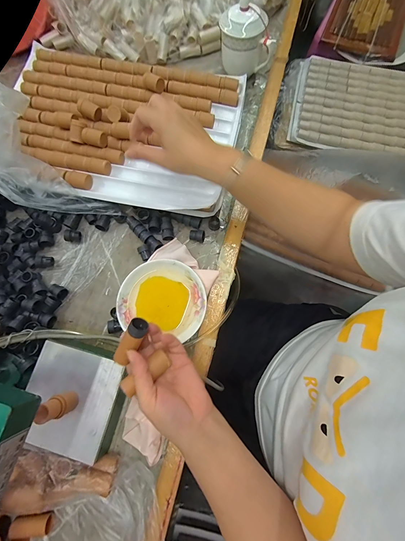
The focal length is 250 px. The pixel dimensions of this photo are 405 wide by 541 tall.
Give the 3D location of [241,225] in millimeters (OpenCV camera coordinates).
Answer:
(66, -77, 422)

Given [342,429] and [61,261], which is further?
[61,261]

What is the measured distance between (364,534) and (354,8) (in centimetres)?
134.5

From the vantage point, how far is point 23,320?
1.267 ft

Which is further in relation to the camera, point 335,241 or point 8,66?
point 8,66

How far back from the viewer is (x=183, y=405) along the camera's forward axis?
0.898 feet

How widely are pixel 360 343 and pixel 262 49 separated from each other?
0.54m

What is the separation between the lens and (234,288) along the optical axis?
40.8 centimetres

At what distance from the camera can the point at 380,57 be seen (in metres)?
0.81

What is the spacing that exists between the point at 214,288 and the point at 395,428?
25.9 cm

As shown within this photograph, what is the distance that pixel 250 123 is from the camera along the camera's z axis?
19.60 inches

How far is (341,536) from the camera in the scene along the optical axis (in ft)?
0.59

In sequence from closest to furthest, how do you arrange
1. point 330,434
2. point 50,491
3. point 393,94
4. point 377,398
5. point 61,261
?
point 377,398
point 330,434
point 50,491
point 61,261
point 393,94

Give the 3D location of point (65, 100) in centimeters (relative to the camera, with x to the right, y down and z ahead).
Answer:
(-25.6, -31.8, 46.1)

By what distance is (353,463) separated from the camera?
7.58 inches

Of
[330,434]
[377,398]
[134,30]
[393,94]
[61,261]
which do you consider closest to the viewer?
[377,398]

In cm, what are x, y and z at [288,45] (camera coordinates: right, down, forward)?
(18.3, -48.0, 51.9)

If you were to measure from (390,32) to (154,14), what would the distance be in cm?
83.3

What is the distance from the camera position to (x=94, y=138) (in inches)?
16.52

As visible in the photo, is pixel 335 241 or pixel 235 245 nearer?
pixel 335 241

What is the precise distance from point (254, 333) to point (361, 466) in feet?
0.88

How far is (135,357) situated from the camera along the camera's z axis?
0.894 ft

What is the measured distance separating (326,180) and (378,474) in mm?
557
